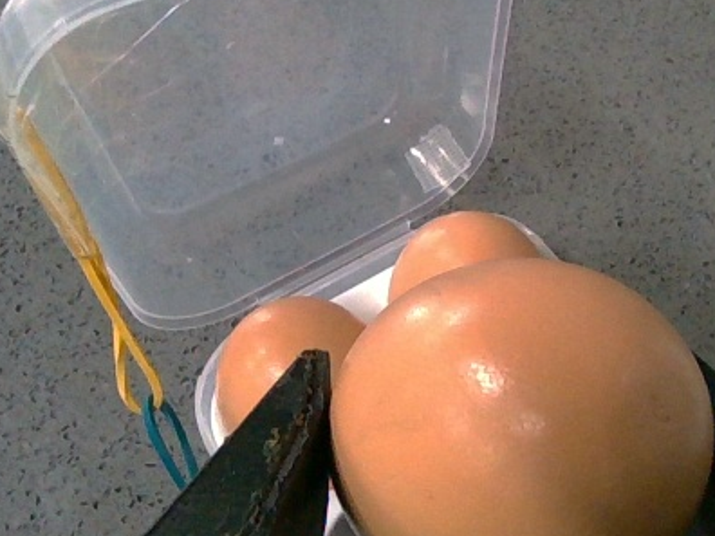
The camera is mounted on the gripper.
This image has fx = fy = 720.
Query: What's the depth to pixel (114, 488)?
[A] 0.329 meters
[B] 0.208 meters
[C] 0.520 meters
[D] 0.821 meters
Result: B
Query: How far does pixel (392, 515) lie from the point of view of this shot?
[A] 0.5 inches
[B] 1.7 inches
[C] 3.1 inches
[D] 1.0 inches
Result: C
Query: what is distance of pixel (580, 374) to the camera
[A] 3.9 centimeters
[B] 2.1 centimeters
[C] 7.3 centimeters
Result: C
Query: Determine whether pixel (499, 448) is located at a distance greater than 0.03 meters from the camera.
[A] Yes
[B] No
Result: A
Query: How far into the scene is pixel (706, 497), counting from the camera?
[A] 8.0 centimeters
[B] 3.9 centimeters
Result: A
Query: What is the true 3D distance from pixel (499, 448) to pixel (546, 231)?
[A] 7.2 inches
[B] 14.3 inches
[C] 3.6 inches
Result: A
